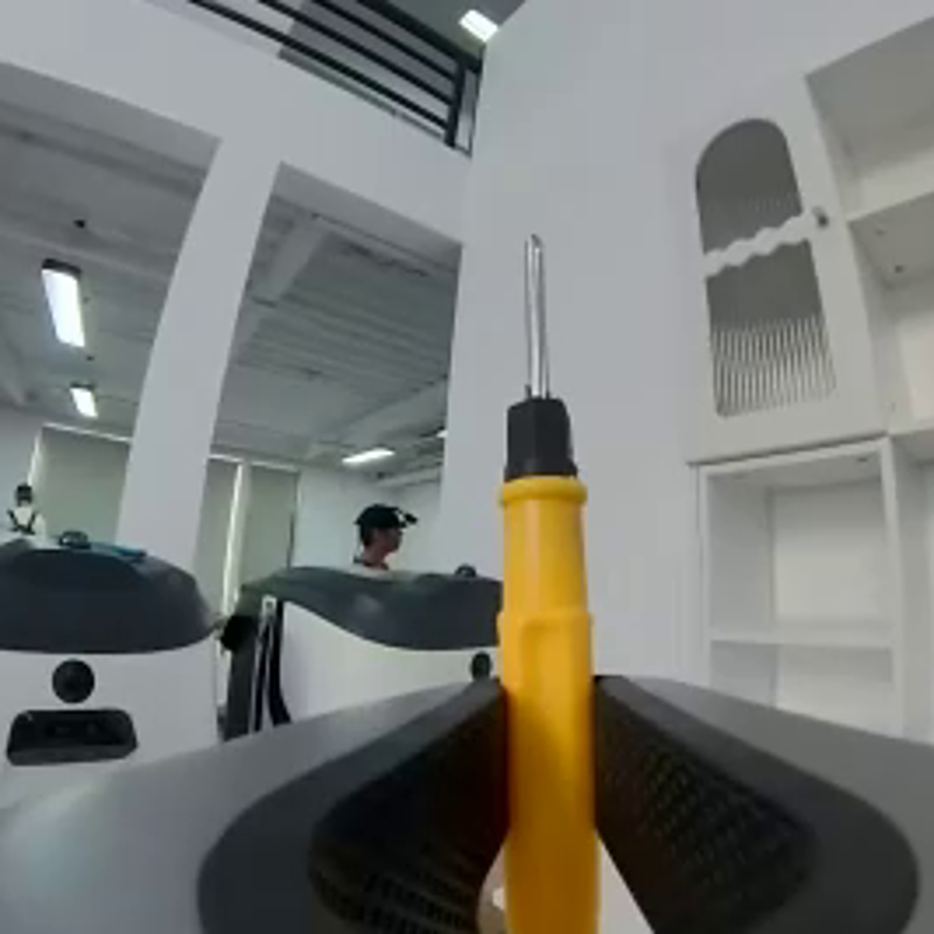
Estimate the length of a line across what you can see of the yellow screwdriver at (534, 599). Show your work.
Real span ≈ 1.8 cm
Opposite edges: (500, 600), (584, 599)
Span in pixels = √((584 - 500)² + (600 - 599)²) = 84 px
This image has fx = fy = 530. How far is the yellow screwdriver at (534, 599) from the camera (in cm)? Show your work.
Depth = focal length · real span / span in pixels = 530 · 1.8 / 84 = 11.4 cm
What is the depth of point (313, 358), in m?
3.56
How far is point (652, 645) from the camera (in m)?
1.04
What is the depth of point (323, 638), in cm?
82.6
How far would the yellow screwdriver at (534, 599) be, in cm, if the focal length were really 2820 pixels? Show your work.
Depth = focal length · real span / span in pixels = 2820 · 1.8 / 84 = 60.4 cm
